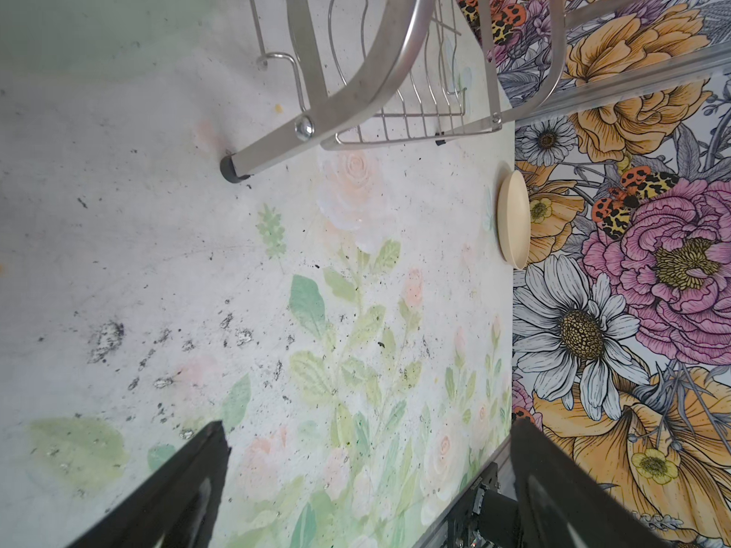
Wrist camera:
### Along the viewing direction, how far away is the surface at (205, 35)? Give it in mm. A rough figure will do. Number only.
182

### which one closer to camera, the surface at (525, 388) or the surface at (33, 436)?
surface at (33, 436)

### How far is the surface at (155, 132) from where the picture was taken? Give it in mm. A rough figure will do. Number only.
164

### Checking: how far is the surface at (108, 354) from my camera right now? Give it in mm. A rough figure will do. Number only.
151

